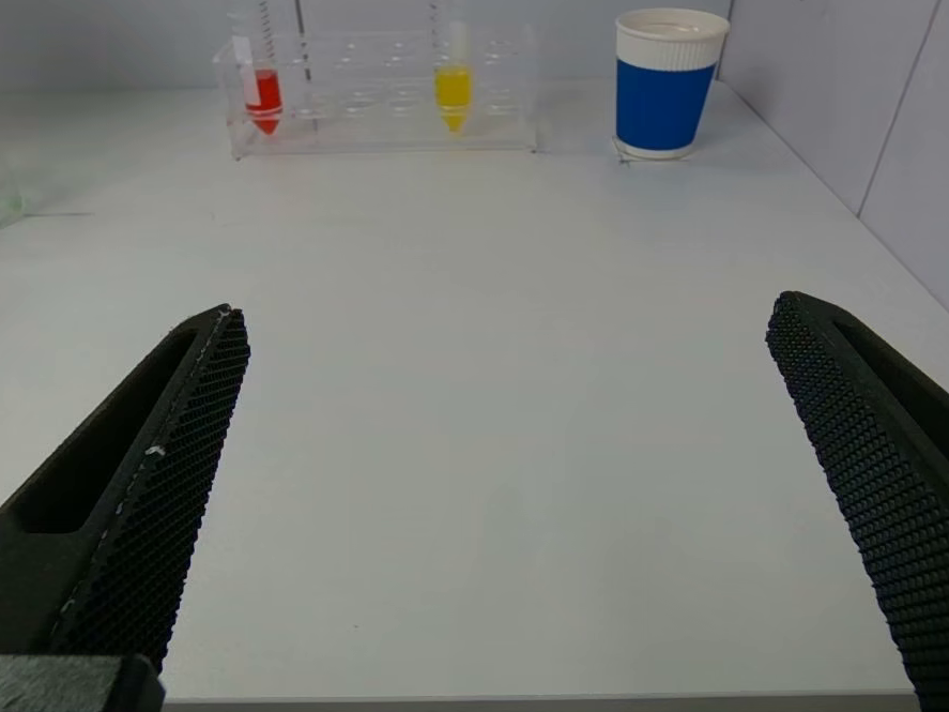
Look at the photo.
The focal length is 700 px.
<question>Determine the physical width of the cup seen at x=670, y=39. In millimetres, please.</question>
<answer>approximately 64 mm</answer>
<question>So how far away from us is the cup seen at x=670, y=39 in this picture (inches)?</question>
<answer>approximately 18.1 in</answer>
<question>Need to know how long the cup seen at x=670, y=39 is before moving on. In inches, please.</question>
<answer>approximately 4.3 in</answer>
